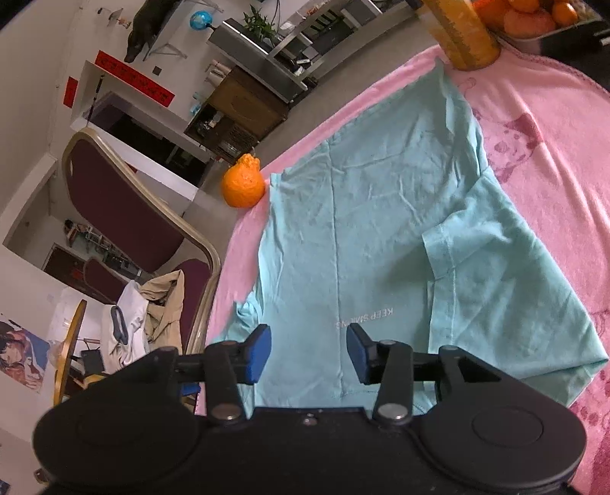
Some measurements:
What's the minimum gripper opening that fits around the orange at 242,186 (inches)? 3.5
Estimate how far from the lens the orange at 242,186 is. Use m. 0.548
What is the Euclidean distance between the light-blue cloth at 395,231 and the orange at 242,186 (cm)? 37.2
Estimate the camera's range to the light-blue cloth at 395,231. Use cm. 27.6
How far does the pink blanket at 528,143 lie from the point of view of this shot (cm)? 19.2
